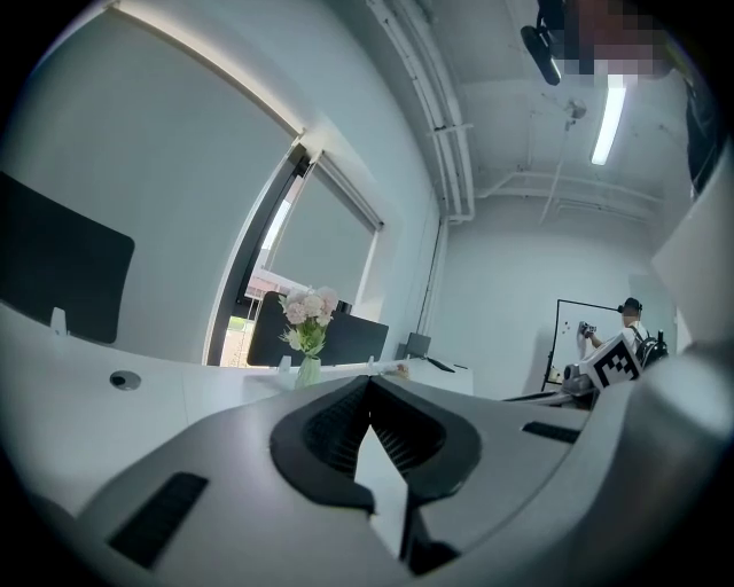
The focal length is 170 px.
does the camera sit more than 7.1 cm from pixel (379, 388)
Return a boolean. True
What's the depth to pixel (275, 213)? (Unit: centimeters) 70.8 cm.
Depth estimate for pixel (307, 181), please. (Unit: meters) 0.750 m.
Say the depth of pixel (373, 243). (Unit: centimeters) 127.9 cm.
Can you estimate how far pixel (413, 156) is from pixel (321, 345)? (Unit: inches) 66.8 in.
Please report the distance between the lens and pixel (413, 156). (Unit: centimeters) 128.1 cm.
